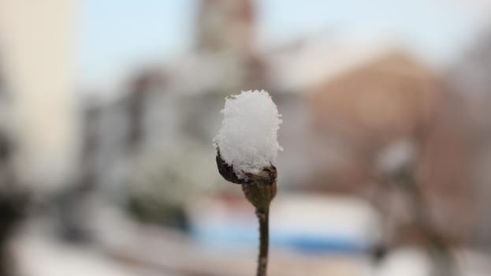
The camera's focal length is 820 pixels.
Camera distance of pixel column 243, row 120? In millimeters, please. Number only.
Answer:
130
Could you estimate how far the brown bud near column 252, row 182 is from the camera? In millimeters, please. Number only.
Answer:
132
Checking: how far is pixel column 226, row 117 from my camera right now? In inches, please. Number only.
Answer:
5.1
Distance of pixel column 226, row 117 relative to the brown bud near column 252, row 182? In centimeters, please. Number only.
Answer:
1.1
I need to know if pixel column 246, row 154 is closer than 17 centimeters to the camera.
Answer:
Yes
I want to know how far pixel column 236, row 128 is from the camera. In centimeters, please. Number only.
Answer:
12.9
